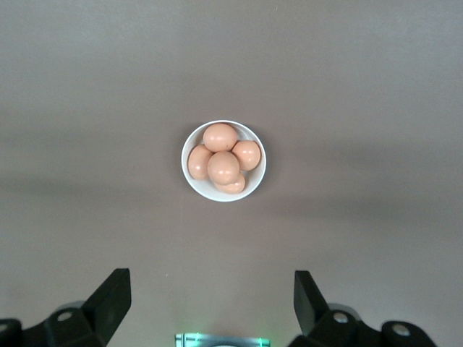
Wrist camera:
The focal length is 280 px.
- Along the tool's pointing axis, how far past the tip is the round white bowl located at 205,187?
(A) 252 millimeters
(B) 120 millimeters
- A
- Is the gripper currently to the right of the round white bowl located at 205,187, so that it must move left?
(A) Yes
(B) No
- A
